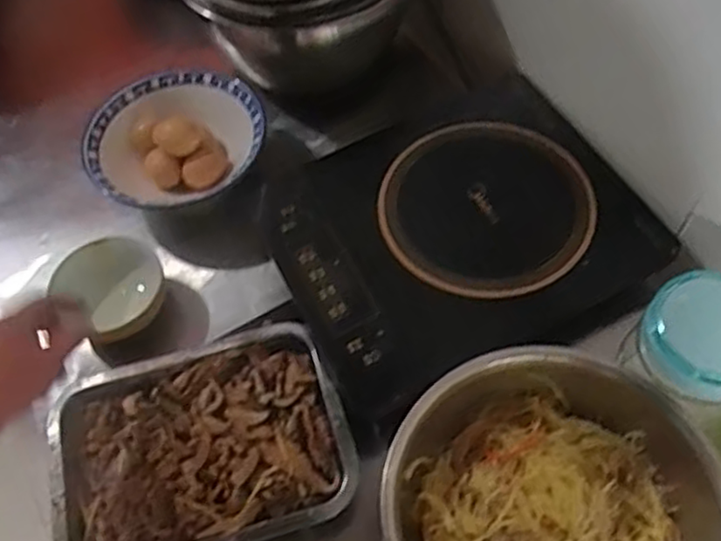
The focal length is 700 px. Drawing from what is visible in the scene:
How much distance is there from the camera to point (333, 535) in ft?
2.051

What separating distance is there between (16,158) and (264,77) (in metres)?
0.308

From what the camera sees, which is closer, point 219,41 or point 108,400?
point 108,400

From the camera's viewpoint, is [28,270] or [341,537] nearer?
[341,537]

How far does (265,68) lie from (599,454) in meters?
0.559

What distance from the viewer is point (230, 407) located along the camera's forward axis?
61.9cm

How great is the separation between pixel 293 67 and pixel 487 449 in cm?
48.7

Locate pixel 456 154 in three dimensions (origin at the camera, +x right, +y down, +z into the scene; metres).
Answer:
(0.101, -0.122, 0.736)

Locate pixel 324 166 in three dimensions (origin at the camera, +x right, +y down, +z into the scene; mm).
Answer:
(-39, -112, 745)

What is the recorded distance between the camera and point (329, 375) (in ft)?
2.088

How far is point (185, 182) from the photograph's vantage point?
0.762 m

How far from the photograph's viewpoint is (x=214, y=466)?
0.598 metres

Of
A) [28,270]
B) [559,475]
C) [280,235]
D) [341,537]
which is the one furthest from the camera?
[28,270]

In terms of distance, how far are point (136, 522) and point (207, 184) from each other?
0.354 m

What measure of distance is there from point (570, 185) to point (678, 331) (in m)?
0.199

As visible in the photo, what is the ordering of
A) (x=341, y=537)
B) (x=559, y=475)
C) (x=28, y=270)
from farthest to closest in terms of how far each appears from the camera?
(x=28, y=270) > (x=341, y=537) > (x=559, y=475)

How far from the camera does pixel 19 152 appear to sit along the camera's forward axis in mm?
820

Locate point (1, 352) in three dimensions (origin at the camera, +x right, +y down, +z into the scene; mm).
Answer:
(-260, 60, 504)

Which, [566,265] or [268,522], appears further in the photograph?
[566,265]

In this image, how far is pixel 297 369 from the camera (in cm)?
65.0

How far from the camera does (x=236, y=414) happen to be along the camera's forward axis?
2.025 ft

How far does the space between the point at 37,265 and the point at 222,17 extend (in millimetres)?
345

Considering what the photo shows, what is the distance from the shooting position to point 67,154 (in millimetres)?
811
